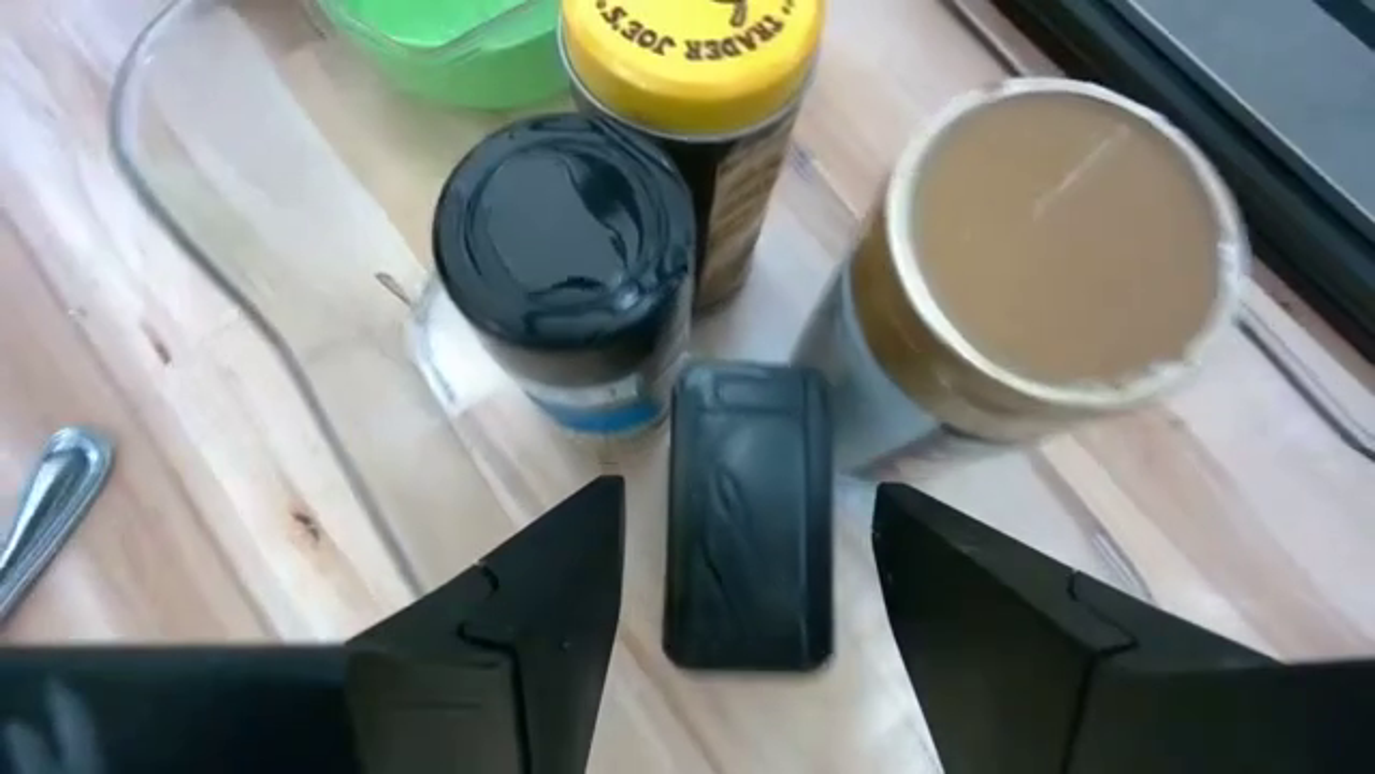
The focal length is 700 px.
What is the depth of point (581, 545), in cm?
8.0
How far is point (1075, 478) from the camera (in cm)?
22.1
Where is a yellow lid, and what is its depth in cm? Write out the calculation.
Position in the image: (695, 65)
Edge pixels: (570, 67), (808, 67)
Span in the image = 808 − 570 = 238 px
Real span ≈ 4.4 cm
Depth = focal length × real span / span in the image = 700 × 4.4 / 238 = 12.9 cm
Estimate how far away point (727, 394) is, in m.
0.133
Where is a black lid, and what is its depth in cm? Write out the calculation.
Position in the image: (566, 228)
Edge pixels: (435, 232), (695, 232)
Span in the image = 695 − 435 = 260 px
Real span ≈ 4.4 cm
Depth = focal length × real span / span in the image = 700 × 4.4 / 260 = 11.8 cm
